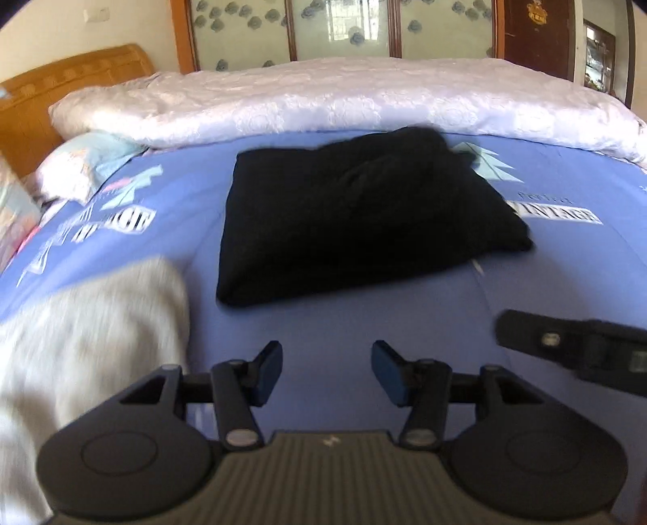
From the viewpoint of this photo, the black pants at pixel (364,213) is 7 inches away.
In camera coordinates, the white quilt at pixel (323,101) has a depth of 18 inches.
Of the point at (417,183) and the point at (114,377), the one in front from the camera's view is the point at (114,377).
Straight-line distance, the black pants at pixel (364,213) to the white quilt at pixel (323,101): 15 inches.
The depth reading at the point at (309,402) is 5 inches.
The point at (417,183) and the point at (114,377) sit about 8 inches from each other.
